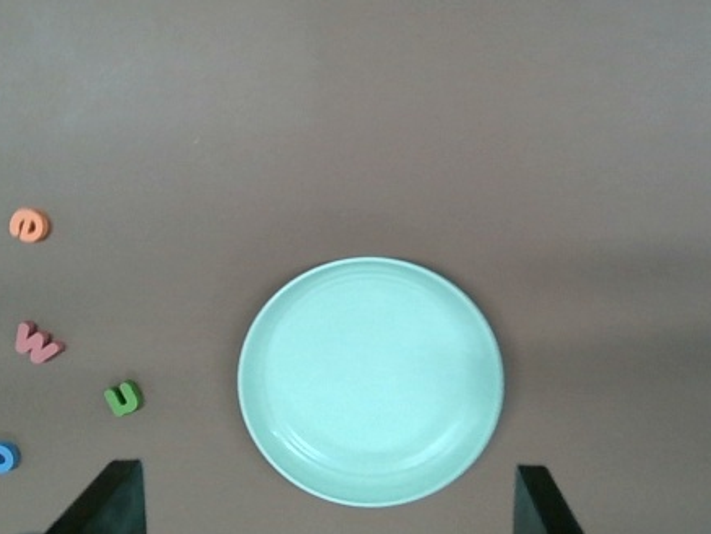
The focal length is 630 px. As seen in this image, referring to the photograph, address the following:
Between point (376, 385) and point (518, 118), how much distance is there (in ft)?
0.757

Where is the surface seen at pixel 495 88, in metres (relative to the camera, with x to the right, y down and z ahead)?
(0.102, -0.130, 0.452)

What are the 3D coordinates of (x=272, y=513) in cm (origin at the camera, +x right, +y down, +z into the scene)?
(-6.9, 20.5, 53.2)

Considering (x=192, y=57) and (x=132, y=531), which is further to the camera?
(x=192, y=57)

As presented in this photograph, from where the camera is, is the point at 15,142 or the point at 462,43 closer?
the point at 462,43

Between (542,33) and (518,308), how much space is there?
0.669 feet

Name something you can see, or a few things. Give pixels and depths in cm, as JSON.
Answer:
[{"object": "green plate", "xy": [370, 381], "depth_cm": 49.9}]

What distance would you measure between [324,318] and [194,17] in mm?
242

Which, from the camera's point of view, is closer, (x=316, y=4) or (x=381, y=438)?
(x=316, y=4)

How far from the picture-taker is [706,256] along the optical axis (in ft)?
1.529

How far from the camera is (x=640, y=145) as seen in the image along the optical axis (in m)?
0.453

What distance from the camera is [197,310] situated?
0.500m

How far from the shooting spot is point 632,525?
0.513 meters

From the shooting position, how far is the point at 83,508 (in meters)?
0.129

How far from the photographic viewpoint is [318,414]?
0.506 meters

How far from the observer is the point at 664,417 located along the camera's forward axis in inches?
19.41

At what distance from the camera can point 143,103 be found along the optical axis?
47.1 cm

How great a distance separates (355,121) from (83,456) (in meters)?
0.355
